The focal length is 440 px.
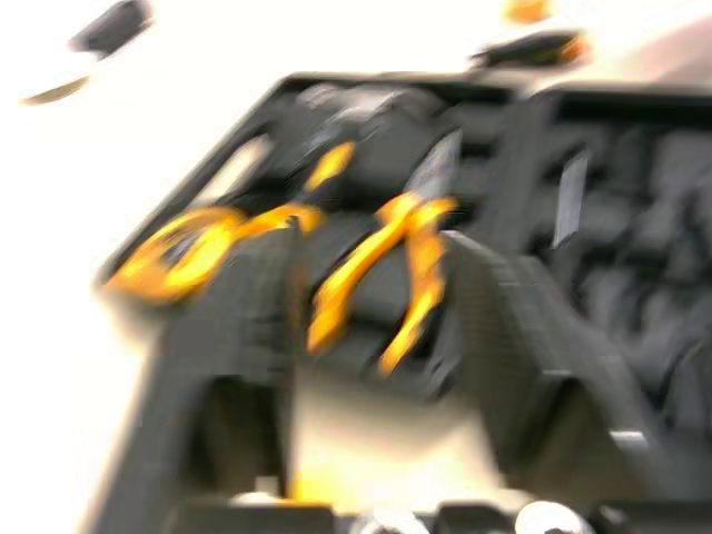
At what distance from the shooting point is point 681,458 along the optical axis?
15.2 cm

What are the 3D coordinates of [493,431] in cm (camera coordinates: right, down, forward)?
(2.4, 2.9, 7.7)

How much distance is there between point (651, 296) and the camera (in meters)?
0.194

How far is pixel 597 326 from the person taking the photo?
184mm

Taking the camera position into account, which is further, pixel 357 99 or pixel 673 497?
pixel 357 99

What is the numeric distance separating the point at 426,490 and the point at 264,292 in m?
0.136

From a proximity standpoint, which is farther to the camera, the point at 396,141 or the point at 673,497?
the point at 396,141

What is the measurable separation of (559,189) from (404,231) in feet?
0.303

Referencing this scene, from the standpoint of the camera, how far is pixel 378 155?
26.2 cm

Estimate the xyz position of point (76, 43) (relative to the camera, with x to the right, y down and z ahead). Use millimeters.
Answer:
(-345, -275, 537)

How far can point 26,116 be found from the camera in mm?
515

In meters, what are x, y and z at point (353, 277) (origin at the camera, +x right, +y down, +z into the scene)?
(-0.001, 0.006, 0.213)

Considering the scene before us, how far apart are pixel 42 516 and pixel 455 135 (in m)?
0.297

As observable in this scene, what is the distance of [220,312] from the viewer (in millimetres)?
67

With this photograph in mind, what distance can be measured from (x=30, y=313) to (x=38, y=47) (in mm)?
388

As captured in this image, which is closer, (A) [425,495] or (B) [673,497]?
(B) [673,497]

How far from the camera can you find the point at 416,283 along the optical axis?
0.685ft

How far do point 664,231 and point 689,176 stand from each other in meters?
0.040

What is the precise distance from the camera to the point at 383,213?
24.1cm

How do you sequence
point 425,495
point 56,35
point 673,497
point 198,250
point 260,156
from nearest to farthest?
point 673,497, point 425,495, point 198,250, point 260,156, point 56,35

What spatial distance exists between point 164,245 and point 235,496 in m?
0.209

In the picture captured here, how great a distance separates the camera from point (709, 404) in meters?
0.162

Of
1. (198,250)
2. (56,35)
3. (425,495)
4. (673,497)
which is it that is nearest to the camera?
(673,497)
